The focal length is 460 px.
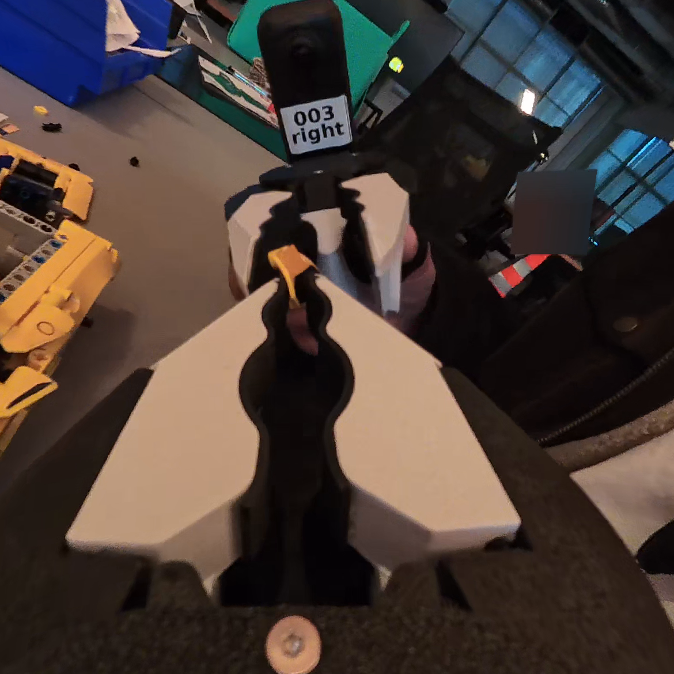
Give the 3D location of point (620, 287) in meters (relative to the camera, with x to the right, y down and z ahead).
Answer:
(0.193, -0.036, 0.333)

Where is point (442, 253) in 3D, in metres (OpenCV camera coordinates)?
(0.086, -0.071, 0.392)

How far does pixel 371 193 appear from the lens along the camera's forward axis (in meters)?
0.21

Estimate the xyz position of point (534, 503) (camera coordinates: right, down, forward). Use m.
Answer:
(0.029, 0.024, 0.072)

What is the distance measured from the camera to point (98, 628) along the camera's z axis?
50mm

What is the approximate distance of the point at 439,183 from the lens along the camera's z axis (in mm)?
1247

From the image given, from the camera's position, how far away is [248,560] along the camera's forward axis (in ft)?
0.61

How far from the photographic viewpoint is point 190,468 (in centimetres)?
7.3

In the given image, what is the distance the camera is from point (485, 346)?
1.277 ft

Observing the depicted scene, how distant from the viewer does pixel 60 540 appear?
2.45 inches

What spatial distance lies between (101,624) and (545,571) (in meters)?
0.06

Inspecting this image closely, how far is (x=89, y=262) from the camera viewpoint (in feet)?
0.68

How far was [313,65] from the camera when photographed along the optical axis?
0.25 metres
